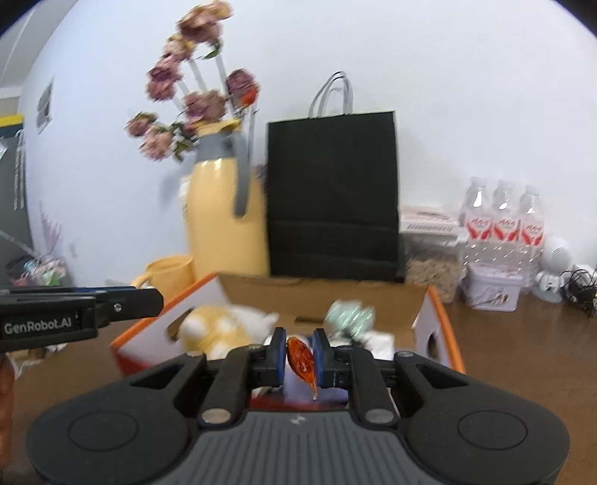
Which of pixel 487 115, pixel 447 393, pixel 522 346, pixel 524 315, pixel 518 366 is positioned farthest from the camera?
pixel 487 115

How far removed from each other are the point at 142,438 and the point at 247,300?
1.299ft

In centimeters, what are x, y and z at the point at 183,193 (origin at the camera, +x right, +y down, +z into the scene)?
(-24.0, -15.8, 52.7)

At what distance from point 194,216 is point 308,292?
0.736ft

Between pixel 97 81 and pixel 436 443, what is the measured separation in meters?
1.463

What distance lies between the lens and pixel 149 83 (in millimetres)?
443

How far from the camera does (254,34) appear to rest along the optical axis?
0.516 meters

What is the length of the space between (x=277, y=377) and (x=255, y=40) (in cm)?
76.3

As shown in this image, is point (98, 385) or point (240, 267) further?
point (240, 267)

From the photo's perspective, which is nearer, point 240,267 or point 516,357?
point 516,357

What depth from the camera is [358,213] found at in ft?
1.558

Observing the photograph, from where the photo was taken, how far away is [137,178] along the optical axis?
2.684 ft

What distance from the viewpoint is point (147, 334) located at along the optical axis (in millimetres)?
284

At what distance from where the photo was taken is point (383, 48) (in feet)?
1.431

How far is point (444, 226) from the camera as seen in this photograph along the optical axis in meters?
0.384

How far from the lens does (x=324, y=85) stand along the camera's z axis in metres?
0.515

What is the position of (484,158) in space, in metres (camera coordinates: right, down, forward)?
(0.381, -0.228, 0.441)

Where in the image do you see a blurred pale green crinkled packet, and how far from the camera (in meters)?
(349,315), 0.332 meters
